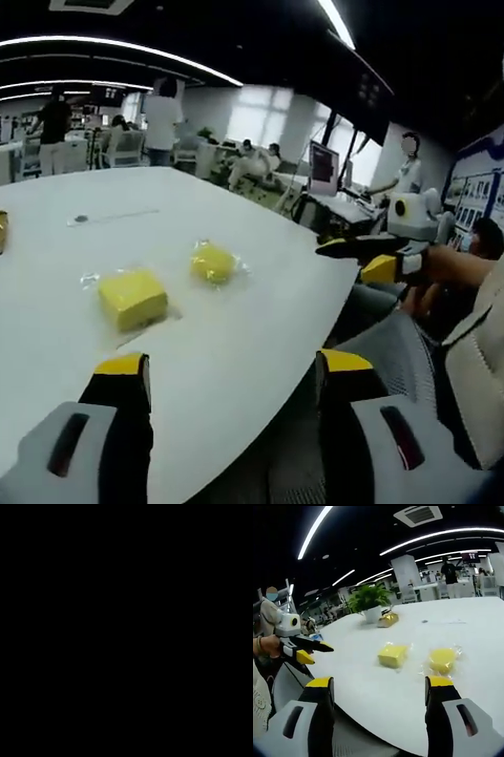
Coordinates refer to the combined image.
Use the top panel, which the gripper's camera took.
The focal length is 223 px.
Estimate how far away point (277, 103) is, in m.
4.413
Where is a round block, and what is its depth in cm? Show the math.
Location: (213, 263)
Opposite edges: (193, 254), (233, 275)
Size in pixels = √((233 − 193)² + (275 − 254)²) = 45 px
Actual size ≈ 8.7 cm
Distance from the camera = focal length × actual size / size in pixels = 223 × 8.7 / 45 = 43.1 cm
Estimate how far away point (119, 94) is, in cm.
249.0
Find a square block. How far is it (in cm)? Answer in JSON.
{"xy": [134, 297], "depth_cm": 27.6}
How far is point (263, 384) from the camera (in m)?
0.252
